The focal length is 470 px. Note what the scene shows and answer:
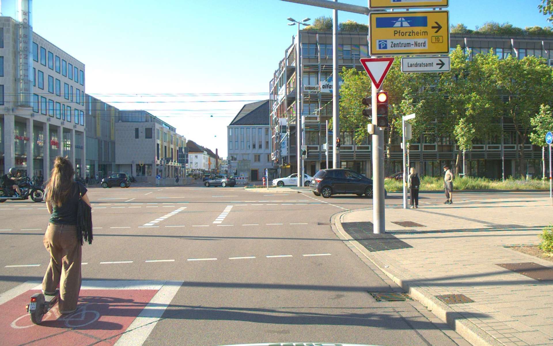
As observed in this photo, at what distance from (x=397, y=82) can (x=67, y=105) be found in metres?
53.9

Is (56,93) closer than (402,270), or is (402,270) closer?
(402,270)

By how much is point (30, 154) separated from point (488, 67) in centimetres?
6154

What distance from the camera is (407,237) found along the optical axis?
1041 centimetres

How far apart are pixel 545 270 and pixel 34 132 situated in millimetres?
71212

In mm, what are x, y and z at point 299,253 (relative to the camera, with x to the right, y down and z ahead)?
(341, 1467, 8649)

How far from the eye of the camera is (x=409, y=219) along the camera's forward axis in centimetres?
1416

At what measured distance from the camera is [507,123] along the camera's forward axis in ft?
228

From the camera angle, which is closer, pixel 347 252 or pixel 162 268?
pixel 162 268

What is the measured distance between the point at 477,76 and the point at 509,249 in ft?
182

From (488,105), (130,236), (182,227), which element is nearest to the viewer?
(130,236)

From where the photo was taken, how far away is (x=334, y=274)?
275 inches

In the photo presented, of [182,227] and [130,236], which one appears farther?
[182,227]

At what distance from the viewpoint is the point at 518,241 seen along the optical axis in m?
9.17

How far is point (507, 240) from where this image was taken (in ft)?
30.5

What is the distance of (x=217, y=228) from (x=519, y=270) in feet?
24.1

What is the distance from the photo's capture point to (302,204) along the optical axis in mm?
20458

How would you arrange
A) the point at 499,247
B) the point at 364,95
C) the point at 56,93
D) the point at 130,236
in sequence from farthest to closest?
the point at 56,93, the point at 364,95, the point at 130,236, the point at 499,247

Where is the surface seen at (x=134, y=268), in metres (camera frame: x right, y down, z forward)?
(-2.27, 1.45, 7.19)

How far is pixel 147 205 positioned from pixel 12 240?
34.2 ft

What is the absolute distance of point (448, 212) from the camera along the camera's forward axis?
52.0 feet

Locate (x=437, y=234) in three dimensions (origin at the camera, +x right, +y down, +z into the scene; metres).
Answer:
(3.55, 1.40, 10.54)

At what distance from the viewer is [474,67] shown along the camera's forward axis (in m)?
57.8
